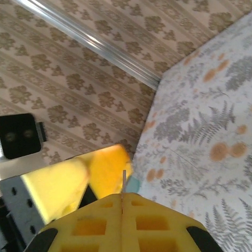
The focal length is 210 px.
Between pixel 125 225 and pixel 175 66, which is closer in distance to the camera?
pixel 125 225

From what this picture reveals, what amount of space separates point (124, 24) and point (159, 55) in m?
0.172

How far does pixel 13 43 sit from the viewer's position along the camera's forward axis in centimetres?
69.9

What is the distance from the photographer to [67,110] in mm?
736

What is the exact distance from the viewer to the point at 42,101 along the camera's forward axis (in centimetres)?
70.3

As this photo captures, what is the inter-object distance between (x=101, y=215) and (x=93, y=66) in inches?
31.41

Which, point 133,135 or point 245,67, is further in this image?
point 133,135

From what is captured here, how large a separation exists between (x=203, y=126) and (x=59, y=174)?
1.334 feet

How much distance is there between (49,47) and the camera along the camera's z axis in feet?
2.467

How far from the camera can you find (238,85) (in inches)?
17.15

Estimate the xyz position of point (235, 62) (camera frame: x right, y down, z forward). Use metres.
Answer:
(0.250, -0.146, 0.481)

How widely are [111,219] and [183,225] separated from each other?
0.023m

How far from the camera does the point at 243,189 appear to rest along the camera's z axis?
0.319m

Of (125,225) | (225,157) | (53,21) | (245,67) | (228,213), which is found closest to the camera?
(125,225)

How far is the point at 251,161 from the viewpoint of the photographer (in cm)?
33.0

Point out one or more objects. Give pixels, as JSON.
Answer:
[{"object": "key", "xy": [124, 179]}]

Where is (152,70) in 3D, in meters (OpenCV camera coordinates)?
(0.110, -0.232, 0.878)

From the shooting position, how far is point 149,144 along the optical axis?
0.660 metres
